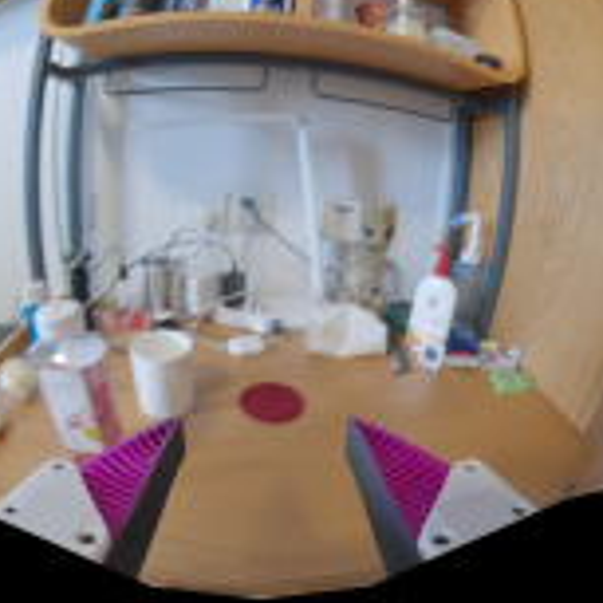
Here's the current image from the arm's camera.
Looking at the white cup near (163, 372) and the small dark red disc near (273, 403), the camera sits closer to the white cup.
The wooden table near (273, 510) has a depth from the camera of 27.6 centimetres.
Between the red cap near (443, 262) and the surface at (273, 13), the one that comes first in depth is the surface at (273, 13).
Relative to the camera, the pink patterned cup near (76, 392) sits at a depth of 20.1 centimetres.
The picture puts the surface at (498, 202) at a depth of 59.6 centimetres.
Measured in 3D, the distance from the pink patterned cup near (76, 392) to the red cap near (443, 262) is 54.9 centimetres.
